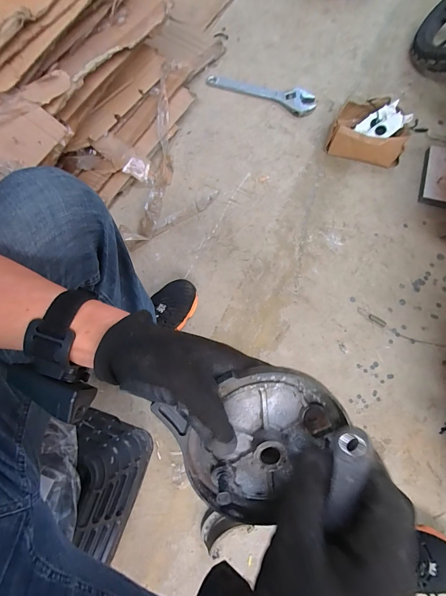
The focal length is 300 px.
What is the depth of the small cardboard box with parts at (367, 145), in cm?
84.6
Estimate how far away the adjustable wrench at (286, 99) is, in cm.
93.2
